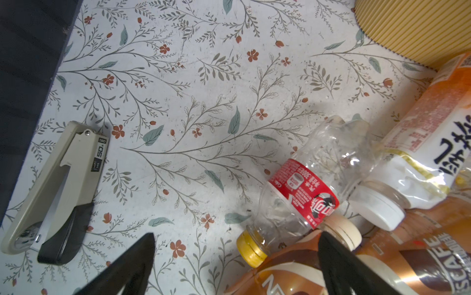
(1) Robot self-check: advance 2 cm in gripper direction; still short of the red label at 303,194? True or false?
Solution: True.
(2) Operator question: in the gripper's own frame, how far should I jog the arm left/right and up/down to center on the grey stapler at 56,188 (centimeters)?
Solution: 21.1 cm left / 4.0 cm down.
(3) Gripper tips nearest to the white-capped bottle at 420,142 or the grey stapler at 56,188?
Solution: The white-capped bottle.
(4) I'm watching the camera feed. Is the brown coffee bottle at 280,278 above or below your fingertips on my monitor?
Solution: Below.
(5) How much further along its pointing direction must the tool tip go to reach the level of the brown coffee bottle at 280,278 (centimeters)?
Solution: 1.8 cm.
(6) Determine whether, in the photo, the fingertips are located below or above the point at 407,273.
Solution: Above.
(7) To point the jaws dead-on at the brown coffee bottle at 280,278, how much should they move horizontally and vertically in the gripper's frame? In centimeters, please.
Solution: 4.0 cm right / 7.1 cm down.
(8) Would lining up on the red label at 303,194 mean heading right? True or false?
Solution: True.
